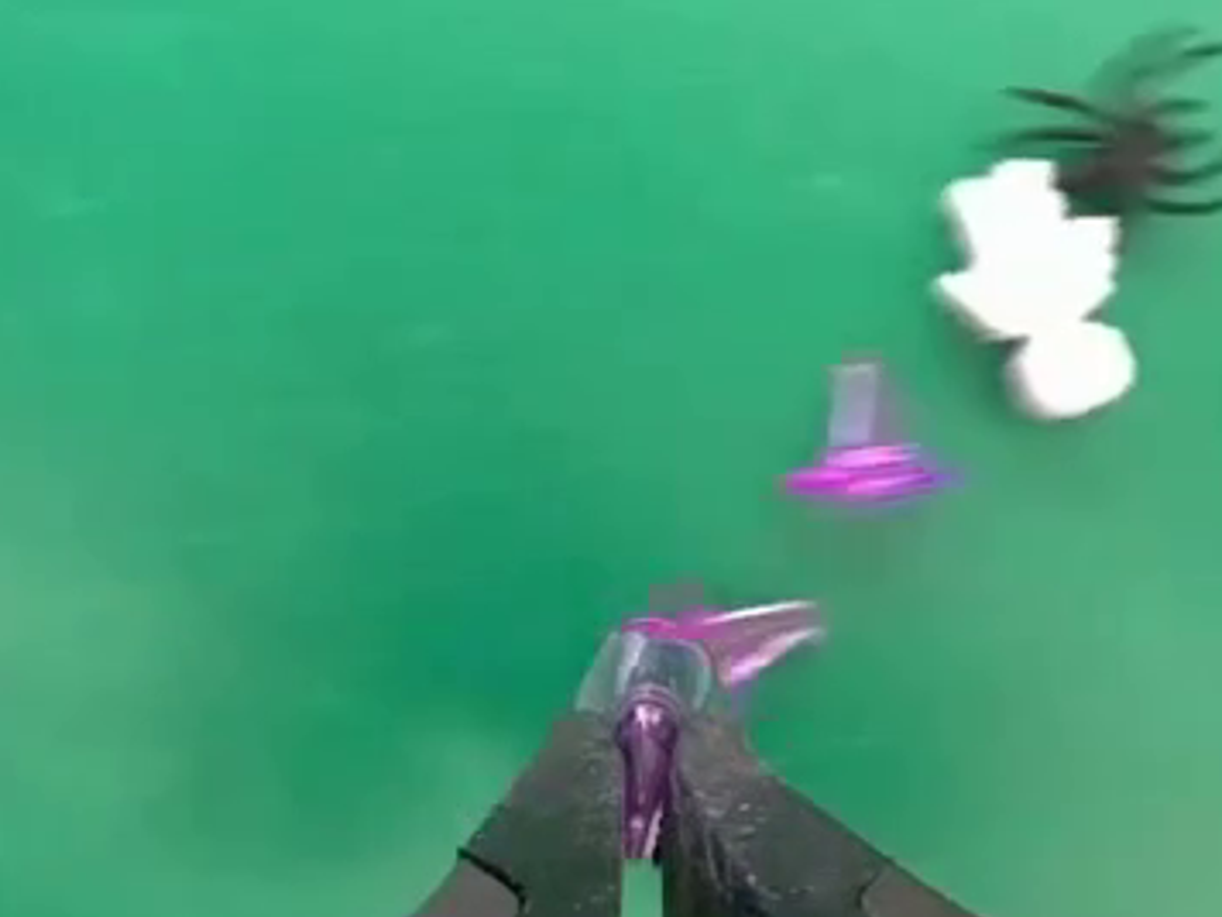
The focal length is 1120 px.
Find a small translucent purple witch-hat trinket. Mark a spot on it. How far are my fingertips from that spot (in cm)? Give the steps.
Where the fingertips would meet: pixel (668, 786), depth: about 10.9 cm
Small translucent purple witch-hat trinket: pixel (877, 465), depth: about 16.2 cm
Forward = object depth - fingertip depth = 16.2 - 10.9 = 5.3 cm
Right of the fingertips: about 3.5 cm
Down from the fingertips: about -3.7 cm
Straight-line distance = sqrt(forward^2 + right^2 + down^2) = sqrt(5.3^2 + 3.5^2 + (-3.7)^2) = 7.4 cm
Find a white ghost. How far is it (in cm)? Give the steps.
Position in the image: (1034, 283)
Opposite edges: (1014, 161), (1046, 417)
Apparent size = sqrt((1046 - 1014)^2 + (417 - 161)^2) = 258 px
Physical size: about 3.7 cm
Depth = focal length * physical size / apparent size = 1120 * 3.7 / 258 = 16.1 cm
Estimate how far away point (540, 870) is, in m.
0.074
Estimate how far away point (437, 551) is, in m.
0.165
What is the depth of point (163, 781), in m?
0.168
